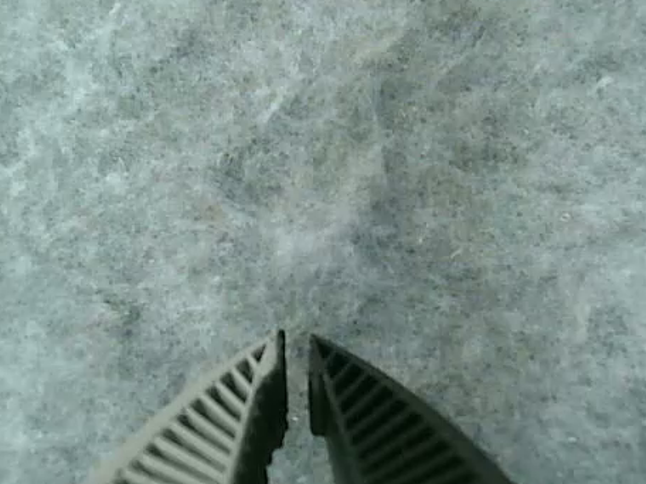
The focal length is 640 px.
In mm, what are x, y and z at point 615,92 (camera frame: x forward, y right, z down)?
(152, 70, -36)

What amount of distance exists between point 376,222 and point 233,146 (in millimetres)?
38

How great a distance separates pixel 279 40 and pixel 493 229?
2.72 inches

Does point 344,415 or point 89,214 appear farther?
point 89,214

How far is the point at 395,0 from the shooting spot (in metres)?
0.161

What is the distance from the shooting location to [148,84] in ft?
0.519

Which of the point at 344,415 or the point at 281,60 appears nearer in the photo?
the point at 344,415

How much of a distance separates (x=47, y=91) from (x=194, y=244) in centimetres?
5.2

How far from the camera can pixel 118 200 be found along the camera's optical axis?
0.151 metres

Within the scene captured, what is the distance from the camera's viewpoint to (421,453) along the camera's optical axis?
96 mm

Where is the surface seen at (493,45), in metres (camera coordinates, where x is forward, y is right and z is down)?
(0.157, 0.041, -0.047)

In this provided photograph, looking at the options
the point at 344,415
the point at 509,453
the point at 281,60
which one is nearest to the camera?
the point at 344,415

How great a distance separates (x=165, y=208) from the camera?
15.0cm

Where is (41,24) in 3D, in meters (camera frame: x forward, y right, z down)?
(0.163, -0.068, -0.053)

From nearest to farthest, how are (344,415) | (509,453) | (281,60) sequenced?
(344,415), (509,453), (281,60)

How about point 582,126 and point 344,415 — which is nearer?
point 344,415

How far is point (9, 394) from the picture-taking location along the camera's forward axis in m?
0.140

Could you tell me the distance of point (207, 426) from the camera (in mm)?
104

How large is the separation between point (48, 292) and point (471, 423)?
0.320 ft

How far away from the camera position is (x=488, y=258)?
14.3cm

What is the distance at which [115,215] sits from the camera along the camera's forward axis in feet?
0.492

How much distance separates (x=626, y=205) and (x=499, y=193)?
0.096 ft
